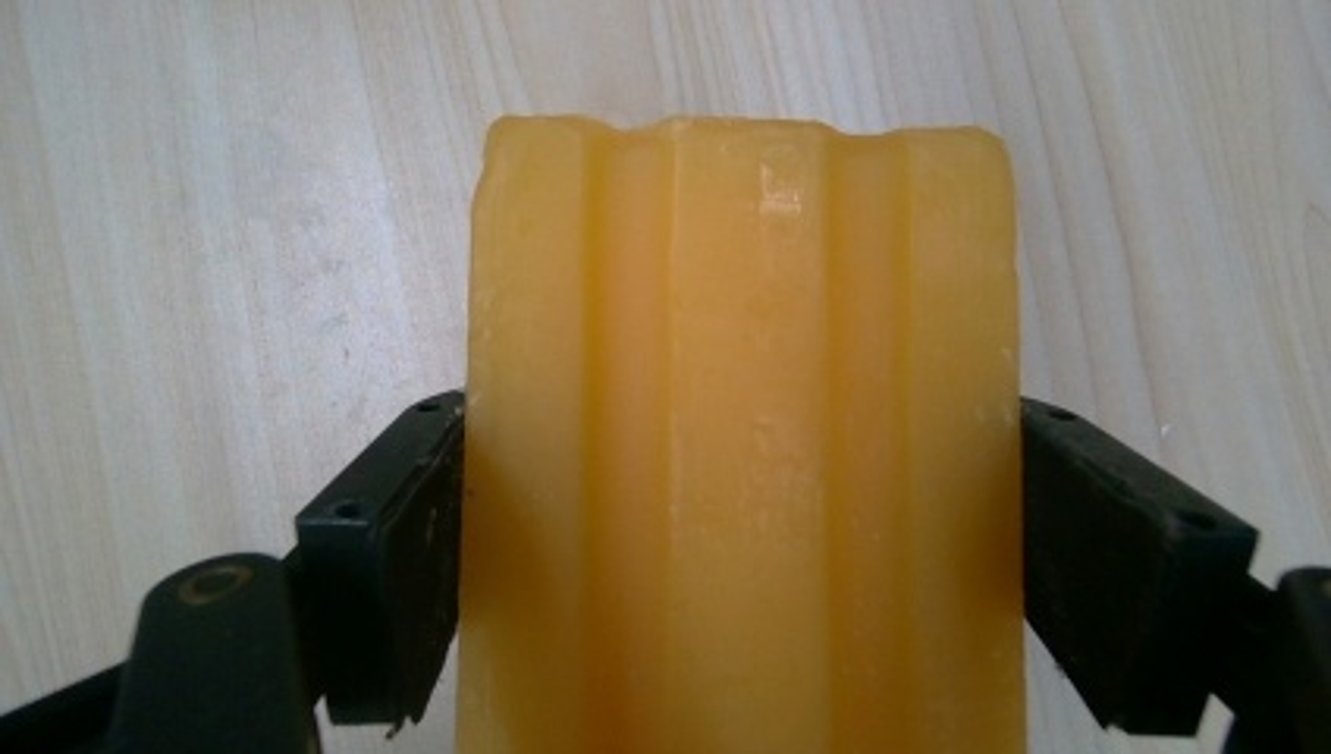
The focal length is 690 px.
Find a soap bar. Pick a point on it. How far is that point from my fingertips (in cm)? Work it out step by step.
Where the fingertips would meet: at (718, 416), depth ≈ 11.2 cm
Soap bar: at (742, 510), depth ≈ 7.7 cm
Forward = object depth - fingertip depth = 7.7 - 11.2 = -3.5 cm
Right of the fingertips ≈ 0.0 cm
Down from the fingertips ≈ 0.8 cm
Total distance = sqrt(forward^2 + right^2 + down^2) = sqrt((-3.5)^2 + 0.0^2 + 0.8^2) = 3.6 cm
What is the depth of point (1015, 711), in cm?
7.8
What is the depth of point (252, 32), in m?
0.176
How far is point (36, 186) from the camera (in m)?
0.173
